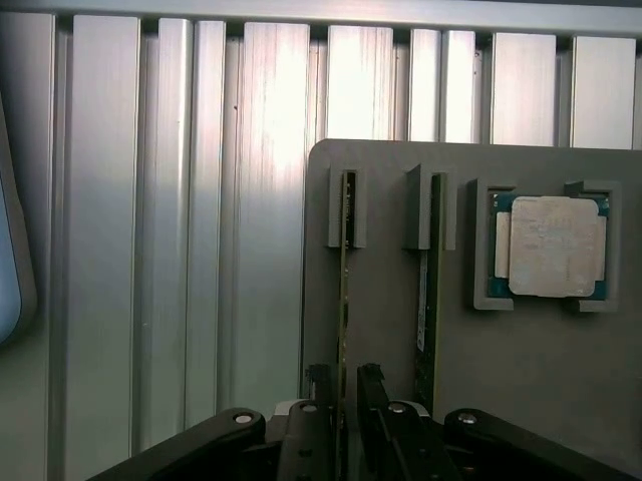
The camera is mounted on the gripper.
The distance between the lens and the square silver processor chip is 169 mm.
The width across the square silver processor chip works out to 39 mm.
